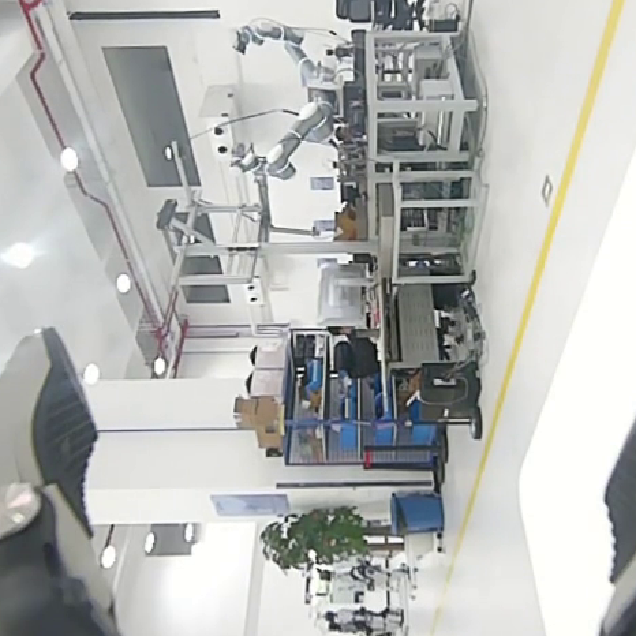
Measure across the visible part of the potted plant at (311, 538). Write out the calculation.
Physical span ~ 109.1 cm
Opposite edges: (262, 548), (363, 529)
Span in the image = sqrt((363 - 262)**2 + (548 - 529)**2) = 103 px
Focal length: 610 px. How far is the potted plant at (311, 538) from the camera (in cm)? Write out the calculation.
Distance from the camera = focal length * physical span / span in the image = 610 * 109.1 / 103 = 646.1 cm
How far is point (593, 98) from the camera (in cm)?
239.8
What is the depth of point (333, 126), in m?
4.349
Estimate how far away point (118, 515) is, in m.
6.289
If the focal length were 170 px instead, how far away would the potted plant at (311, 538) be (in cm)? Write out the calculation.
Distance from the camera = focal length * physical span / span in the image = 170 * 109.1 / 103 = 180.1 cm
